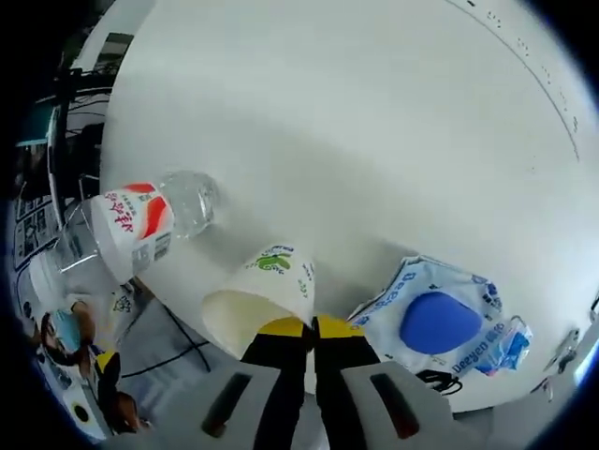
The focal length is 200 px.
I want to know how far the bottle seen at column 140, row 220 is from the camera. Use a full sentence.
Answer:
The distance between the camera and the bottle seen at column 140, row 220 comes out to 3.4 inches.
I want to know how far the packet seen at column 441, row 323 is from the camera. Use a full sentence.
Answer:
The distance between the camera and the packet seen at column 441, row 323 comes out to 5.6 inches.
how far is it the cup seen at column 267, row 291 to the packet seen at column 441, row 323
Use a full sentence.
Answer:
The packet seen at column 441, row 323 lies at a distance from the cup seen at column 267, row 291 of about 6.6 inches.
What distance separates the spot at column 459, row 111 from the camera? Use a full sentence.
Answer:
Seen from the camera, the spot at column 459, row 111 lies at a depth of 3.7 inches.
What's the length of the vector from the spot at column 204, row 82 to the spot at column 170, row 157? Use a full sentence.
Answer:
A straight line from the spot at column 204, row 82 to the spot at column 170, row 157 would be 3.4 inches long.
I'm wondering how far the bottle seen at column 140, row 220 is from the spot at column 425, row 298. Use a full sentence.
Answer:
The distance separating the spot at column 425, row 298 and the bottle seen at column 140, row 220 is roughly 8.5 inches.
